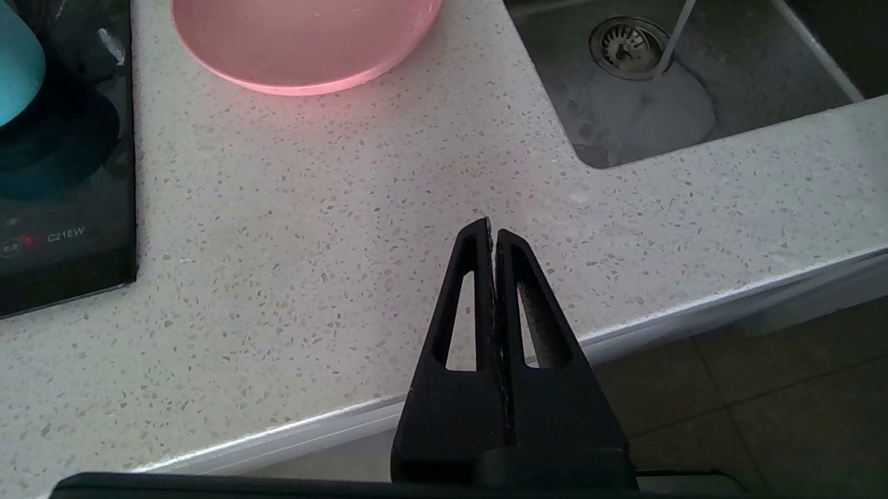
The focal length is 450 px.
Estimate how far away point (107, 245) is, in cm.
27.6
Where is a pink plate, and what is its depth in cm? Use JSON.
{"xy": [291, 47], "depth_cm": 33.4}
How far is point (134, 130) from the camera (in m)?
0.308
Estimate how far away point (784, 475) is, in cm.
107.6
